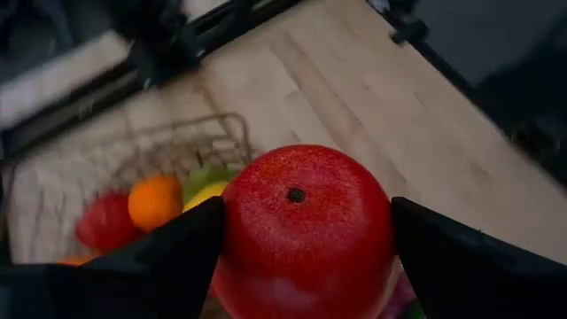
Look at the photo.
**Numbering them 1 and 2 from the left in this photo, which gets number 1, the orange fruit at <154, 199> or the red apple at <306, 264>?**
The orange fruit.

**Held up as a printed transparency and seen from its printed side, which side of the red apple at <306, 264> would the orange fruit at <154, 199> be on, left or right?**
Left.

